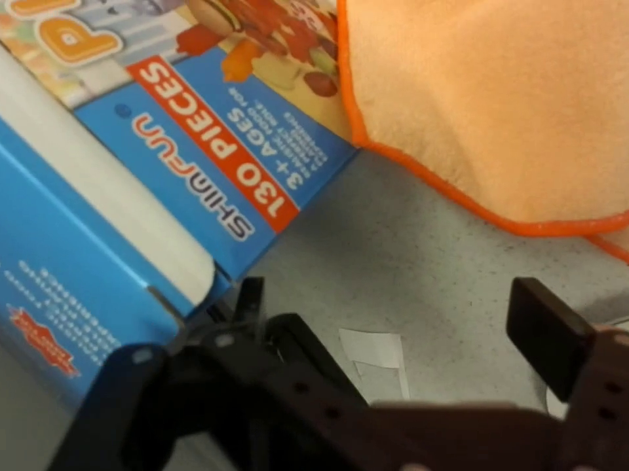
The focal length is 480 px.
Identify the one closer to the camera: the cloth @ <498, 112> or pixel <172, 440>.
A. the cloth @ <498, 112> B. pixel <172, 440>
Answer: B
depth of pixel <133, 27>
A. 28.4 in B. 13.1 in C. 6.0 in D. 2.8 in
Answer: C
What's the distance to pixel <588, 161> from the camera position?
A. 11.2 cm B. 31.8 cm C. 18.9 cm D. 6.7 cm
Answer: C
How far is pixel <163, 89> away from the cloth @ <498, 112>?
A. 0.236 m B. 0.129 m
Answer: B
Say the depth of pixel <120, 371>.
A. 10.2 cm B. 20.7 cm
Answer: A
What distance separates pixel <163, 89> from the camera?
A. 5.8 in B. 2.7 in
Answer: A
